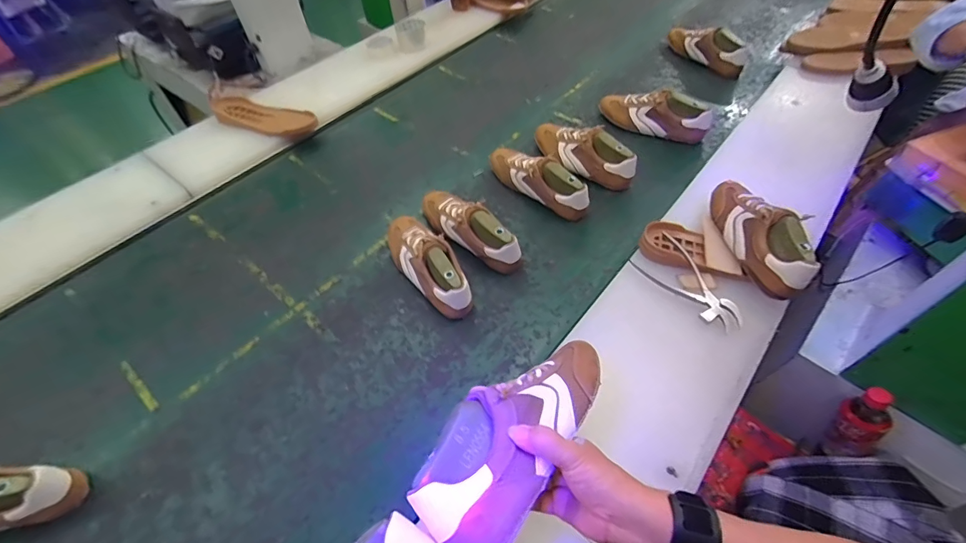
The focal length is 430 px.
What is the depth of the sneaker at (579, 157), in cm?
98.4
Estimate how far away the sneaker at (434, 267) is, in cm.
80.5
